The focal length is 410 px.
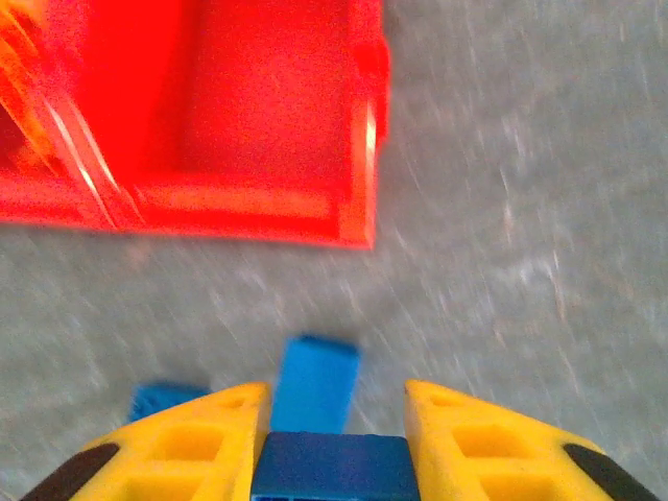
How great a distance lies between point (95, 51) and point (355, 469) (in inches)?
6.78

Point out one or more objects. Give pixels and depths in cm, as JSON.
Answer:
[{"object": "blue lego", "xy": [332, 466], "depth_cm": 7.9}]

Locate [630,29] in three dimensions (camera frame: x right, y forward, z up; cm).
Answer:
(14.9, 20.5, 11.0)

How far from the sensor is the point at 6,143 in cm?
21.9

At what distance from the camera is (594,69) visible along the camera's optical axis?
0.205 m

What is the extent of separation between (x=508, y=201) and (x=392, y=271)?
0.221ft

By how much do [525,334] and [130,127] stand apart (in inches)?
8.09

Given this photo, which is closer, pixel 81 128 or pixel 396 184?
pixel 81 128

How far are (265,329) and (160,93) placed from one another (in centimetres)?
12.9

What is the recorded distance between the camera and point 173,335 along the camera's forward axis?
8.49 inches

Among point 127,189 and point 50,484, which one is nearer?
point 50,484

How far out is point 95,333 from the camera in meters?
0.221

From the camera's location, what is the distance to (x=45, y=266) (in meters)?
0.230

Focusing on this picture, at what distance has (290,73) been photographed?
22.3cm

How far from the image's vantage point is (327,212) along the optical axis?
6.75 inches

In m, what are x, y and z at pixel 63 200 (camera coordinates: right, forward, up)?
(-0.130, 0.192, 0.022)

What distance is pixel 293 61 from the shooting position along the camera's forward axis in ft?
0.734

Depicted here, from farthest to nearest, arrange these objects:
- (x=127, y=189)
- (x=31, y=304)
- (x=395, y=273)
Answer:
(x=31, y=304)
(x=395, y=273)
(x=127, y=189)
